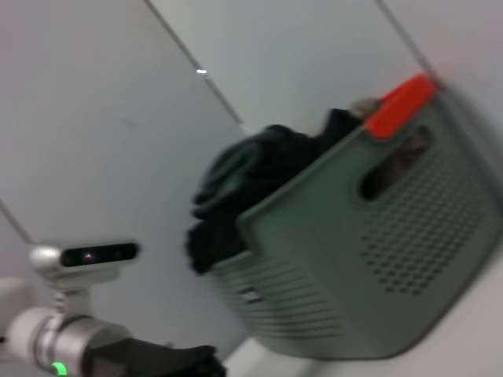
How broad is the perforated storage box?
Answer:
~7.8 in
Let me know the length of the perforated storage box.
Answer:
~14.0 in
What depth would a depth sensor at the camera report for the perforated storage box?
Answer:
~17.6 in
